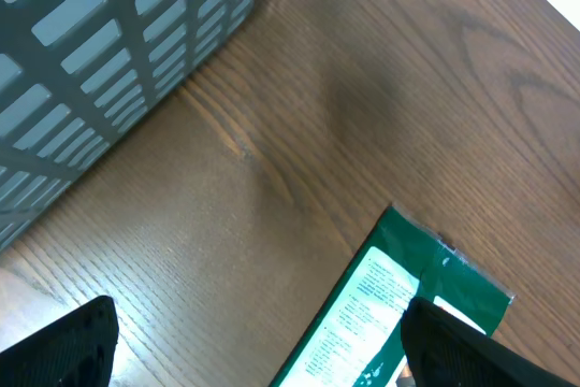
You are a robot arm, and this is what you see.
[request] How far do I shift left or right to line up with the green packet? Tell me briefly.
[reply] 2.9in to the right to line up with the green packet.
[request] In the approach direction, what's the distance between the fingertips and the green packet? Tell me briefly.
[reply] Approx. 5.0in.
